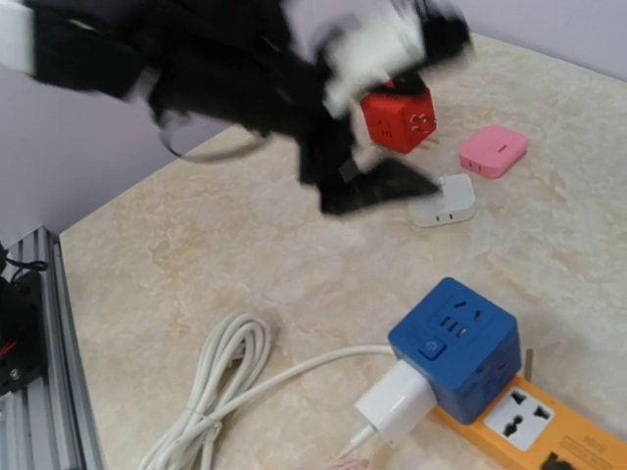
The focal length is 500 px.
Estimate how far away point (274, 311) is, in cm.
46.7
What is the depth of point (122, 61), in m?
0.270
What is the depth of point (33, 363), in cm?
50.3
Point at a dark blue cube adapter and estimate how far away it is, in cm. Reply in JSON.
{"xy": [458, 338], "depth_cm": 28.3}
